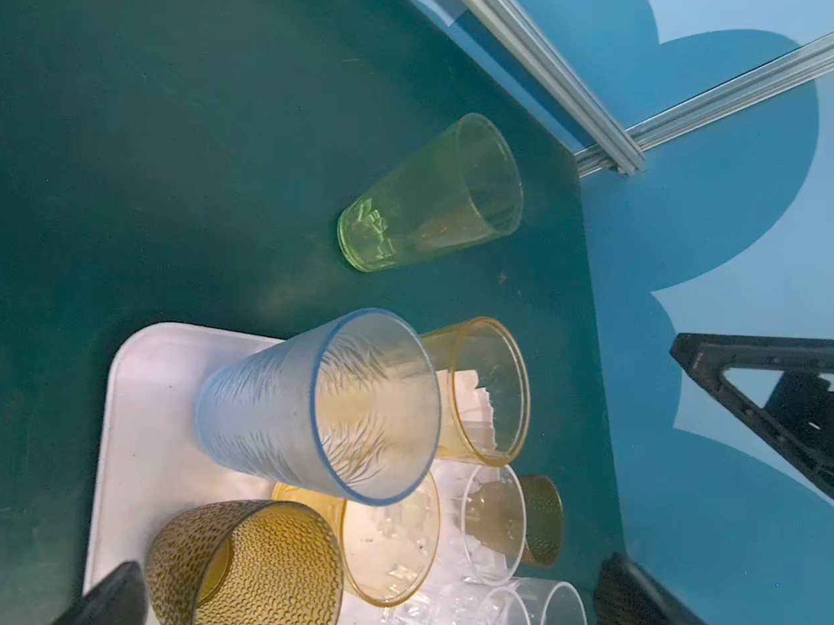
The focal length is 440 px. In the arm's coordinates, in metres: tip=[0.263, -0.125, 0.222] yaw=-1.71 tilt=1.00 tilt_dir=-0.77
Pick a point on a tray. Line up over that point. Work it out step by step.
Tray: at (155, 475)
Where the gripper would land: (105, 508)
Error right in the image ≈ 0.024 m
Error up in the image ≈ 0.015 m
Image right, in the arm's axes = (cos(yaw), sin(yaw)) = (cos(-1.71), sin(-1.71)) = (-0.139, -0.990)
Image up, in the arm's axes = (-sin(yaw), cos(yaw)) = (0.990, -0.139)
Move = error right × image right + error up × image up = 0.024 × (-0.139, -0.990) + 0.015 × (0.990, -0.139) = (0.012, -0.026) m
Goal = tip + move = (0.263, -0.125) + (0.012, -0.026) = (0.275, -0.151) m
Length of the move = √(0.012² + (-0.026)²) = 0.029 m
Lined up to begin with (within 0.02 m)? 0.029 ≥ 0.02, so no
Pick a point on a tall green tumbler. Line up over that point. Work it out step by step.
Tall green tumbler: at (443, 204)
Where the gripper would land: (105, 508)
Error right in the image ≈ 0.153 m
Error up in the image ≈ 0.178 m
Image right, in the arm's axes = (cos(yaw), sin(yaw)) = (cos(-1.71), sin(-1.71)) = (-0.139, -0.990)
Image up, in the arm's axes = (-sin(yaw), cos(yaw)) = (0.990, -0.139)
Move = error right × image right + error up × image up = 0.153 × (-0.139, -0.990) + 0.178 × (0.990, -0.139) = (0.155, -0.176) m
Goal = tip + move = (0.263, -0.125) + (0.155, -0.176) = (0.418, -0.301) m
Length of the move = √(0.155² + (-0.176)²) = 0.235 m
Lined up to begin with (within 0.02 m)? 0.235 ≥ 0.02, so no
